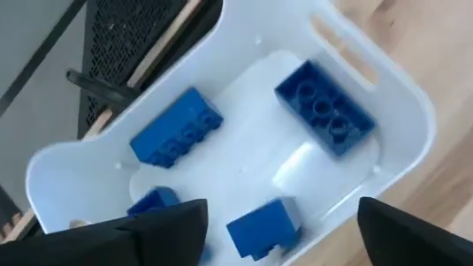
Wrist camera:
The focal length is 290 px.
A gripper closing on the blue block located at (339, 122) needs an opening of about 3 cm.
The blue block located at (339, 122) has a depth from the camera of 18 cm.
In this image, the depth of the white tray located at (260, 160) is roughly 22 cm.
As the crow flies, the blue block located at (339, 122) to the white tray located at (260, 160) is 7 cm.
